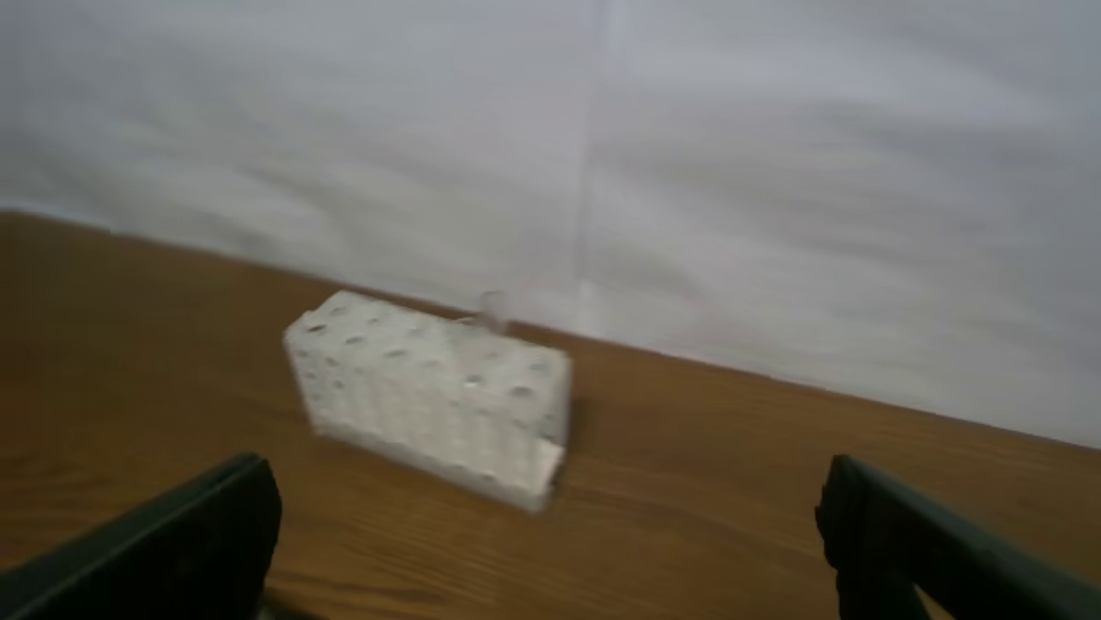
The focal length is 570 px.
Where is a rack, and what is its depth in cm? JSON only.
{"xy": [430, 405], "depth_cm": 34.8}
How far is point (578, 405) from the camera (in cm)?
45.2
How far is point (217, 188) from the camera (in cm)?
57.1
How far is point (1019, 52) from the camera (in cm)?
31.9
